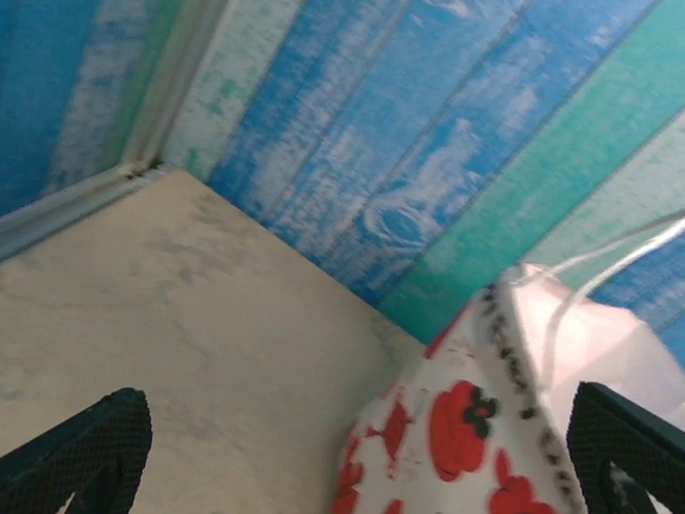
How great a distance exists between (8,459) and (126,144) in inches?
23.07

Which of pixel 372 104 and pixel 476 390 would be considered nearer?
pixel 476 390

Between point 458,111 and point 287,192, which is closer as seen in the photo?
point 458,111

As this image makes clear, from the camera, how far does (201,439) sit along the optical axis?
0.38 meters

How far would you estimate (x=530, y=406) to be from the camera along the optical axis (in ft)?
0.73

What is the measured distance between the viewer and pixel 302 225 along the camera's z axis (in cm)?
62.2

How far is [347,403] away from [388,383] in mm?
73

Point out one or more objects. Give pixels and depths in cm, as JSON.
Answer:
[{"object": "bag", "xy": [497, 442], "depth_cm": 24.6}]

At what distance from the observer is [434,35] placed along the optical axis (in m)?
0.48

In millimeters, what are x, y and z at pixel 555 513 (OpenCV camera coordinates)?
(94, 113, 202)

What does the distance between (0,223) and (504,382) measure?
1.449ft

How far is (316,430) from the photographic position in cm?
44.4

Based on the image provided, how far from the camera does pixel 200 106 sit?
22.88 inches

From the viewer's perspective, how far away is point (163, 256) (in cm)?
48.7

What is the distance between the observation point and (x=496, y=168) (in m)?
0.53

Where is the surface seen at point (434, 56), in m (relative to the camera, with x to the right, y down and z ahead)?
(0.099, -0.214, 0.489)

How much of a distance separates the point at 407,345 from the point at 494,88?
33.1 cm

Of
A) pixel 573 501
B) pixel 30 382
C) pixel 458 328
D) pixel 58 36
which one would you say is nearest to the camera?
pixel 573 501
